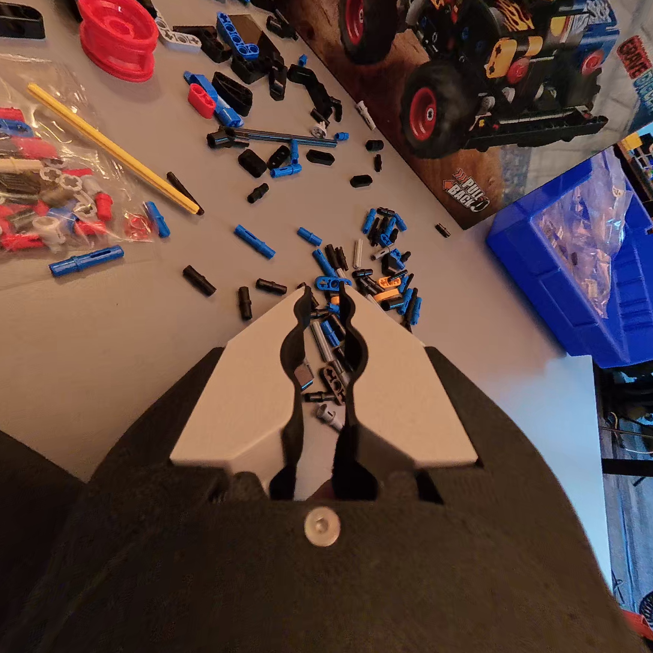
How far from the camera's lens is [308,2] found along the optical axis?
0.228 meters

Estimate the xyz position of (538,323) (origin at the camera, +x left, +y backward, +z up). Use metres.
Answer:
(-0.248, -0.355, 0.004)

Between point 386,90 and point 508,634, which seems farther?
point 386,90

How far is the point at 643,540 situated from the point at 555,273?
2.939 meters

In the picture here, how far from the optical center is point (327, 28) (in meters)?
0.235

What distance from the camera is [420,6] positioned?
20.6 centimetres

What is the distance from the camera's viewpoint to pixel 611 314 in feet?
1.244

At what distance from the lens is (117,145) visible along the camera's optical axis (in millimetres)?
137

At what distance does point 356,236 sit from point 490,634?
0.667 feet

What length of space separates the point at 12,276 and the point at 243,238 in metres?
0.090

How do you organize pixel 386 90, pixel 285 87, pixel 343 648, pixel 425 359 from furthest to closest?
1. pixel 386 90
2. pixel 285 87
3. pixel 425 359
4. pixel 343 648

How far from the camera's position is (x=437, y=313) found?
245 mm

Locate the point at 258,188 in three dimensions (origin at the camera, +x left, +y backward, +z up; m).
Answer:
(0.039, -0.170, 0.079)

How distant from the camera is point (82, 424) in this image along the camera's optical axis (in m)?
0.104

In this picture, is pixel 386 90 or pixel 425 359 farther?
pixel 386 90

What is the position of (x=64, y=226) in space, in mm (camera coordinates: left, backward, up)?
(98, -112, 38)

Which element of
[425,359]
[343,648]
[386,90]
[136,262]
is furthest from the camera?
[386,90]

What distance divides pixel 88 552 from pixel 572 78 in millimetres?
331

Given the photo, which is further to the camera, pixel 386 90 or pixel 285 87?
pixel 386 90

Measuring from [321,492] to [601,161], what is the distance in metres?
0.423

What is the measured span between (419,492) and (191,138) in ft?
0.627

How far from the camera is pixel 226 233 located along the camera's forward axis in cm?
15.6

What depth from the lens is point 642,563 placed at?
1947 mm
